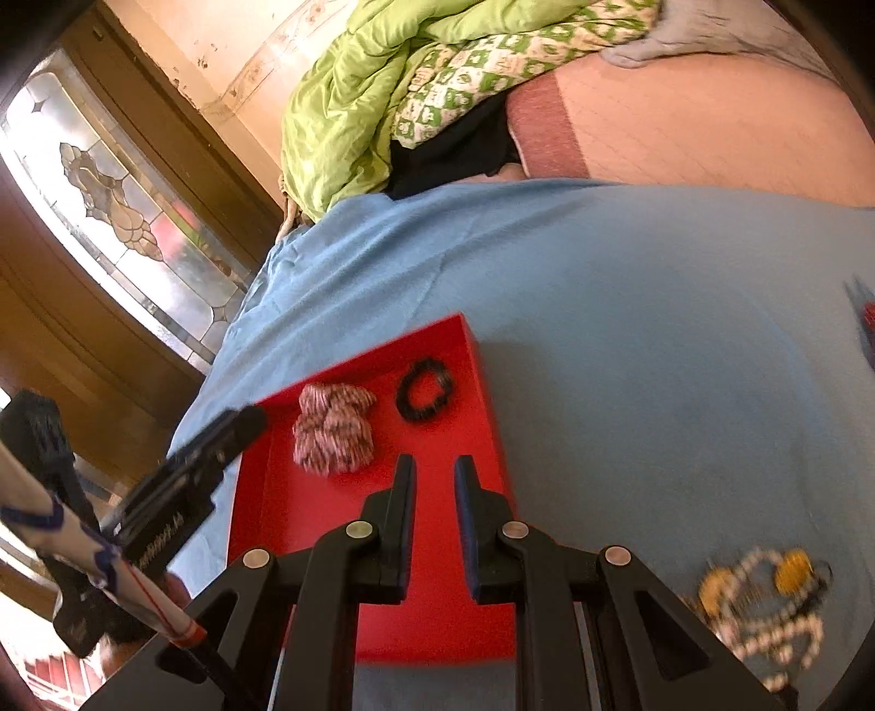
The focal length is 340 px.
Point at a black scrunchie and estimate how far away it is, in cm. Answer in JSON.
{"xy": [411, 413], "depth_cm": 26.0}
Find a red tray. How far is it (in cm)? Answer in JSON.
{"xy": [284, 507], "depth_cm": 26.9}
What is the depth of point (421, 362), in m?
0.286
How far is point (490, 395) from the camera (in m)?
0.250
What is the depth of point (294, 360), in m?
0.386
